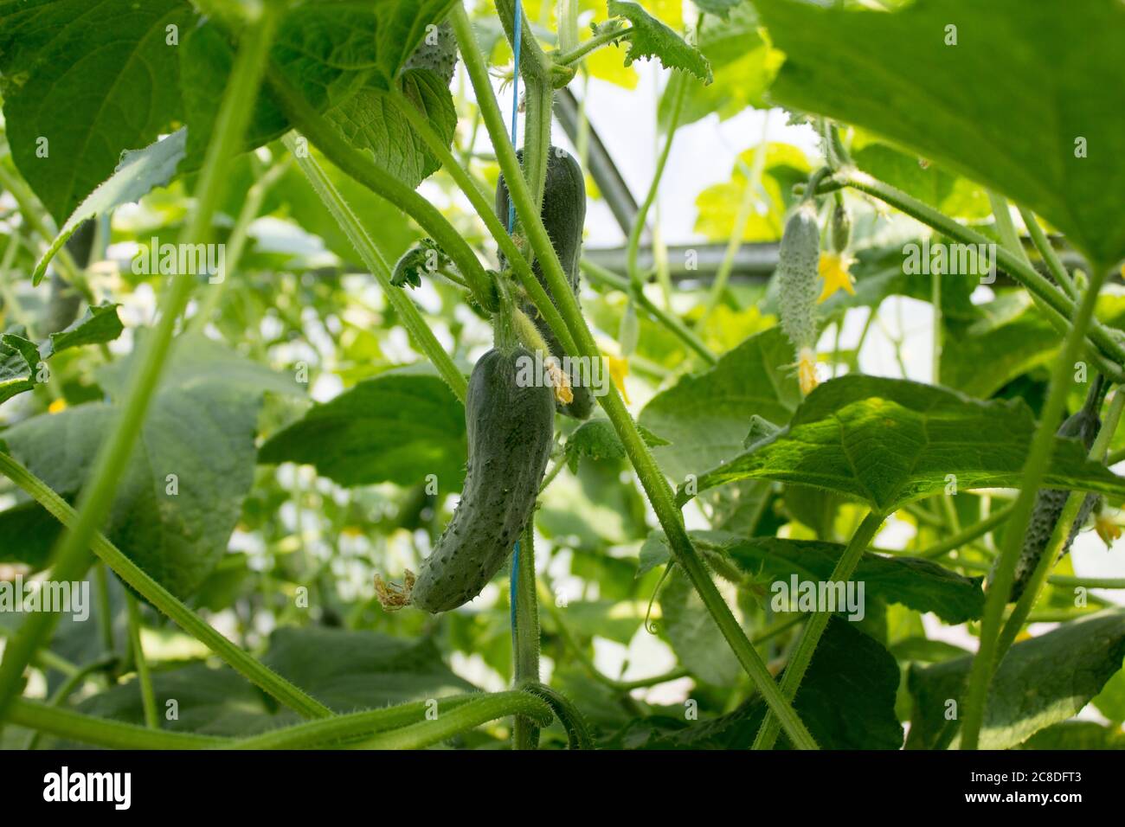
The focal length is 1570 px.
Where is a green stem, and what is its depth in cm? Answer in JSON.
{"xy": [1025, 515], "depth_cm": 44.2}
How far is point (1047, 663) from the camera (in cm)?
62.0
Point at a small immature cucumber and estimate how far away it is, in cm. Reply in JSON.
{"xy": [566, 247], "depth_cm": 55.9}
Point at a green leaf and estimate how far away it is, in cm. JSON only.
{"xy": [302, 664], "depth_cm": 77.8}
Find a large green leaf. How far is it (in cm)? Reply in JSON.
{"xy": [822, 561], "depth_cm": 58.8}
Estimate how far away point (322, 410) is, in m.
0.77
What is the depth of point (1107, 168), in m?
0.42
